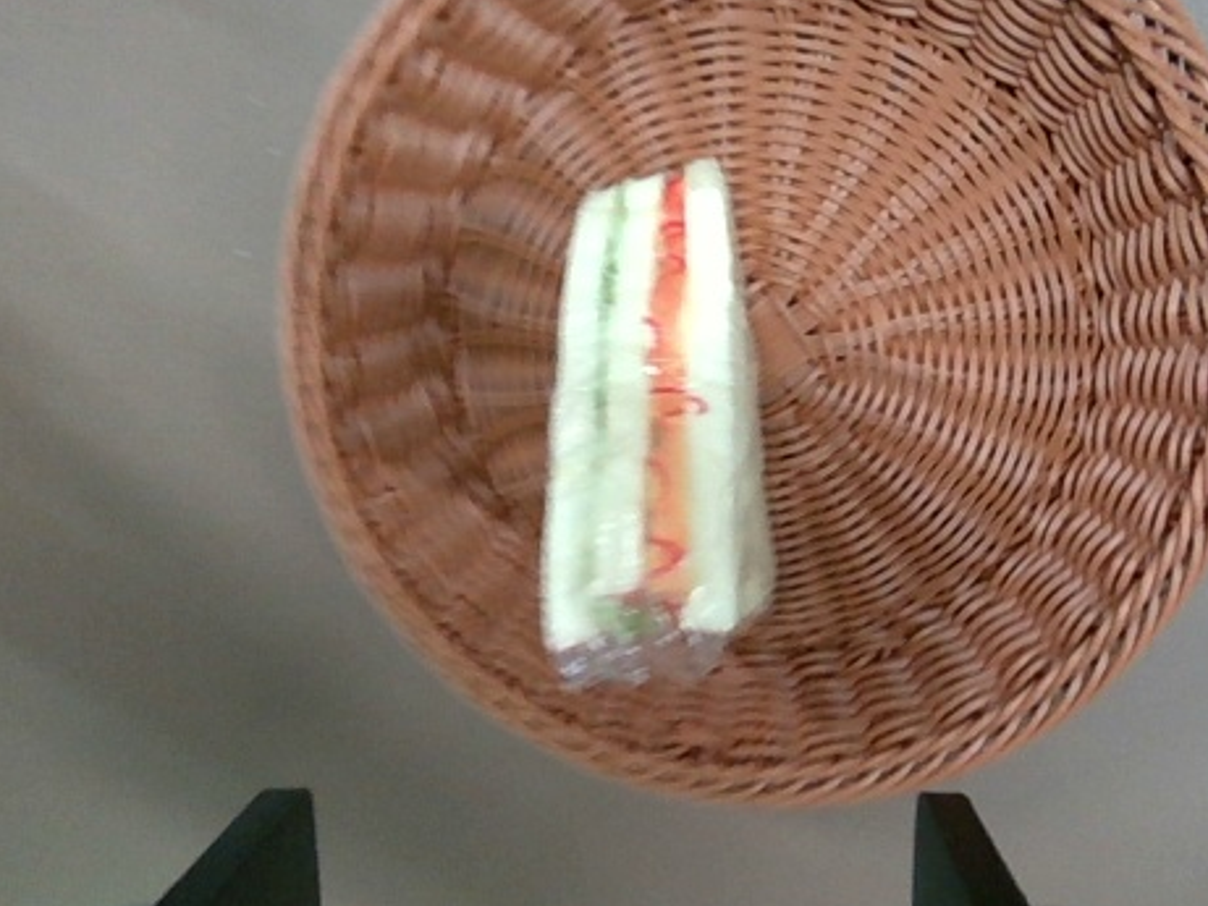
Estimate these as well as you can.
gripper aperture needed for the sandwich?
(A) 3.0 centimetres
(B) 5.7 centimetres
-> B
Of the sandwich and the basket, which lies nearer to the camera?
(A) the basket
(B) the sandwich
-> B
